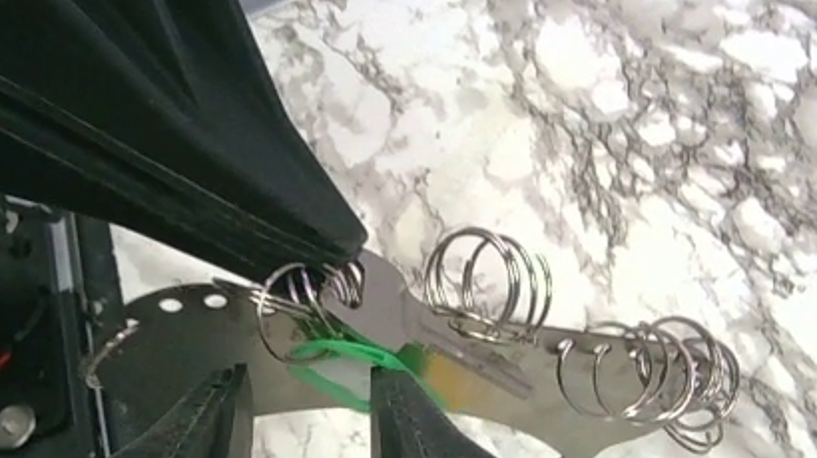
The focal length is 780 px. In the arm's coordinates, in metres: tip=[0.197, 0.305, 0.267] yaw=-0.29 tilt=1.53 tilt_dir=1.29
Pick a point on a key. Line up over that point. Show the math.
Key: pixel (393, 319)
Spot straight below the gripper: (308, 388)
Offset right in the image ≈ 0.017 m
Offset up in the image ≈ 0.011 m
Image right, in the arm's axes = (cos(yaw), sin(yaw)) = (cos(-0.29), sin(-0.29)) = (0.958, -0.286)
Image up, in the arm's axes = (-sin(yaw), cos(yaw)) = (0.286, 0.958)
Move = offset right · image right + offset up · image up = 0.017 · (0.958, -0.286) + 0.011 · (0.286, 0.958) = (0.019, 0.006) m
New position = tip + move = (0.197, 0.305) + (0.019, 0.006) = (0.216, 0.311) m
Length of the move = √(0.019² + 0.006²) = 0.01992 m
Lined up before moving (within 0.02 m)? 0.01992 < 0.02, so yes
